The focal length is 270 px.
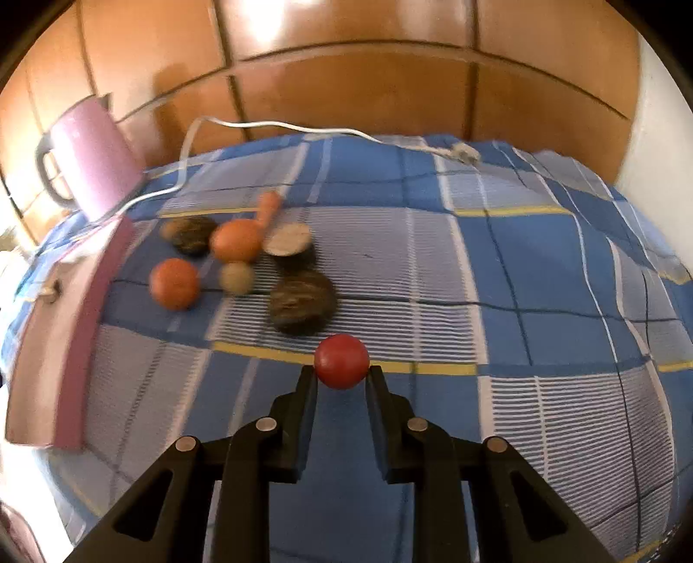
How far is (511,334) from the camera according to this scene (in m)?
0.14

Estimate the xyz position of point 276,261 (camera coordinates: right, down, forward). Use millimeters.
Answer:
(-44, -28, 176)

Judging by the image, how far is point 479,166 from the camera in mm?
274

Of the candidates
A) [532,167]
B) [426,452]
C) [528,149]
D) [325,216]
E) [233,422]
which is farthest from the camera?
[528,149]

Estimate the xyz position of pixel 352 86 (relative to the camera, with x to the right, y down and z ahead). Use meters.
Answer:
(0.018, -0.329, 0.308)

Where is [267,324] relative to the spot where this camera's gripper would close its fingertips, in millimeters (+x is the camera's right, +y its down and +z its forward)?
(-48, -23, 36)

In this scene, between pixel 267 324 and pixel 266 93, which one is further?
pixel 266 93

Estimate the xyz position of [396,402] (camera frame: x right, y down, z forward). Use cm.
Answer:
(2.0, 3.6, 8.8)

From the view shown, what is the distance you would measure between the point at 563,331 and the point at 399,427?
154 mm

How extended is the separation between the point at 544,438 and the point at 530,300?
99 mm

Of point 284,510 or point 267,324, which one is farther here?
point 267,324

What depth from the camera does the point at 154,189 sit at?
337 millimetres

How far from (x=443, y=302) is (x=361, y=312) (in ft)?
0.18

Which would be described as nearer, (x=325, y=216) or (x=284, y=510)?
(x=284, y=510)

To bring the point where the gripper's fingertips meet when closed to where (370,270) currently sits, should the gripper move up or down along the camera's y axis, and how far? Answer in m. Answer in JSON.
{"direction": "up", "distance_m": 0.059}

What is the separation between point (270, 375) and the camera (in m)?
0.14

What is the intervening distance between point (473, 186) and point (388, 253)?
0.394ft

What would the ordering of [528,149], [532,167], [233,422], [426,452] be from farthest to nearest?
[528,149]
[532,167]
[233,422]
[426,452]

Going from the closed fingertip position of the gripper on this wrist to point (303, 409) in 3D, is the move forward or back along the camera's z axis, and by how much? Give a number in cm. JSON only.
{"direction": "back", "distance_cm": 4.7}

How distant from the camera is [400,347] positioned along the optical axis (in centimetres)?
14.8

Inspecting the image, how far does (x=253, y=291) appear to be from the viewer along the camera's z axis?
0.18m

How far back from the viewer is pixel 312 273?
0.16m

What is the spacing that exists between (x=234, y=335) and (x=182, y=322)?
1.97 inches

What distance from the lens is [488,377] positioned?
12.9 centimetres

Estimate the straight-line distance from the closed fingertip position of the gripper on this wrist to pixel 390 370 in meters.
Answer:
0.03

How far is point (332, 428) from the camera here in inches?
4.80

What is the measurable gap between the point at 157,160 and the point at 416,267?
0.59 meters
